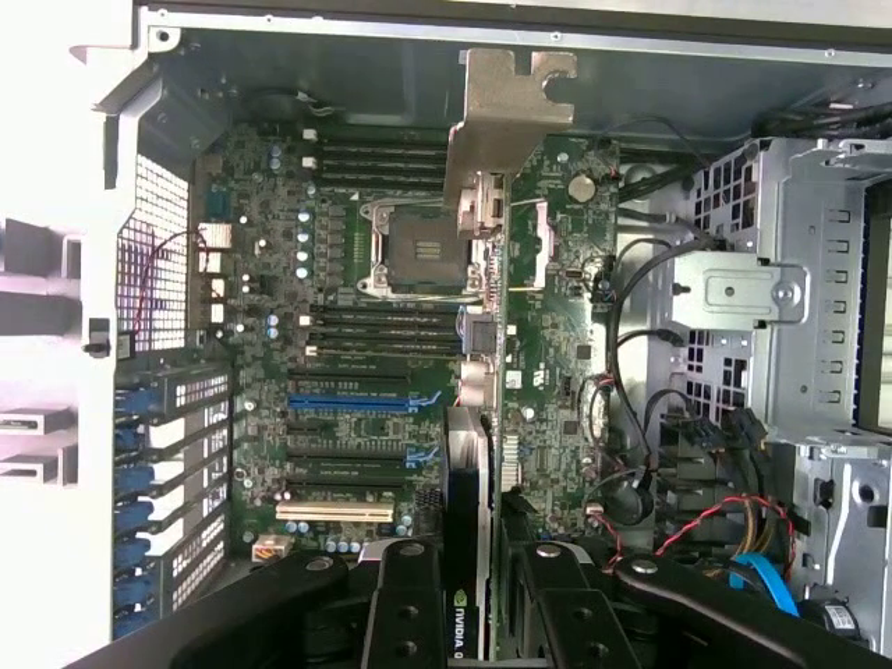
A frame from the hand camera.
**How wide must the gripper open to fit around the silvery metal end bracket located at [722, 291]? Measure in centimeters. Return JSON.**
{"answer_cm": 4.8}

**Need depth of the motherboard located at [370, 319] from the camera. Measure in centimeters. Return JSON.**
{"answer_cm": 41.1}

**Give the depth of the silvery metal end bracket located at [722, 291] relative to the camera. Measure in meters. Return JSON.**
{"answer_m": 0.338}

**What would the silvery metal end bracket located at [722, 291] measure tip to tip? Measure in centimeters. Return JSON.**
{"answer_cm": 8.4}

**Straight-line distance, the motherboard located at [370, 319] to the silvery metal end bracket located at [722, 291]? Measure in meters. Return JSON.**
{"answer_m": 0.240}

